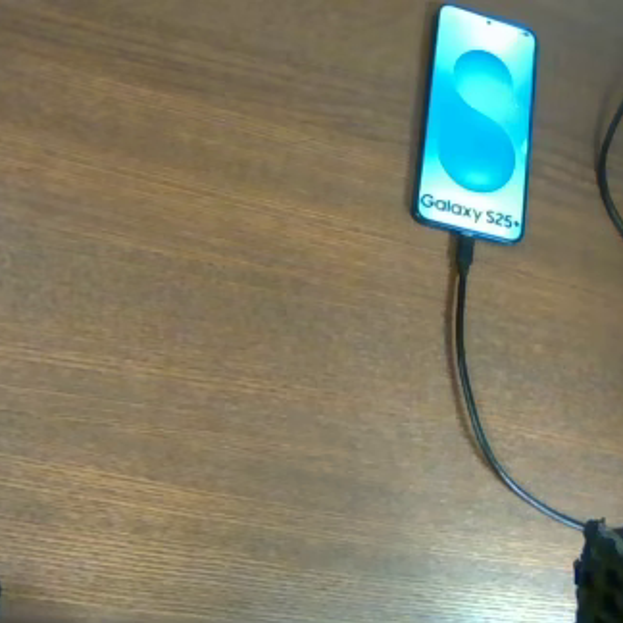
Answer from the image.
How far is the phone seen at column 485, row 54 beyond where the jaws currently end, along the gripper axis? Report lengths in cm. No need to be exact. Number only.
39
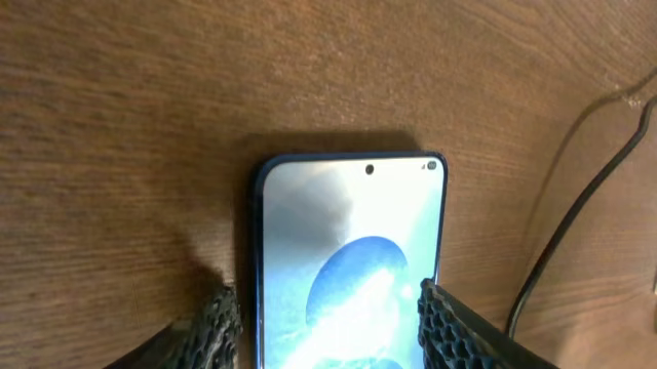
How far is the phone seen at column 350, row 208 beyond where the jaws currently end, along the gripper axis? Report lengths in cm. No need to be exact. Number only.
2
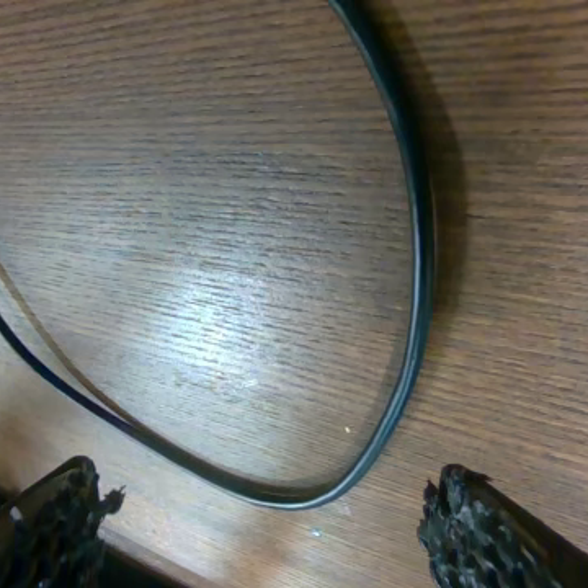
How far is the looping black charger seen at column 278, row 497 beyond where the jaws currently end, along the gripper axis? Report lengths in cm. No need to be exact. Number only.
6
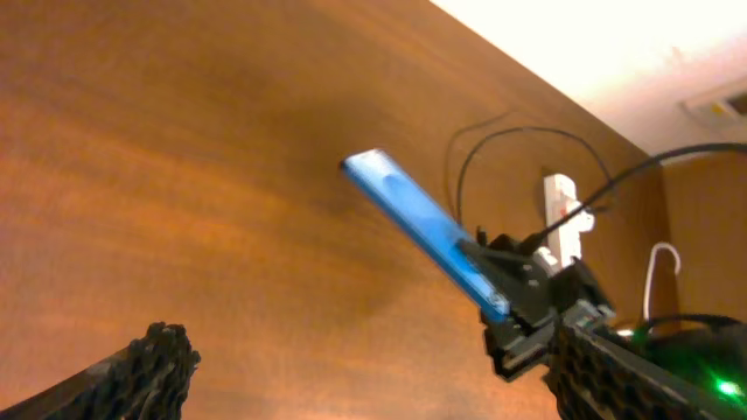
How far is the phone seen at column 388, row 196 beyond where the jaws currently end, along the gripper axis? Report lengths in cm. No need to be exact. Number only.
19
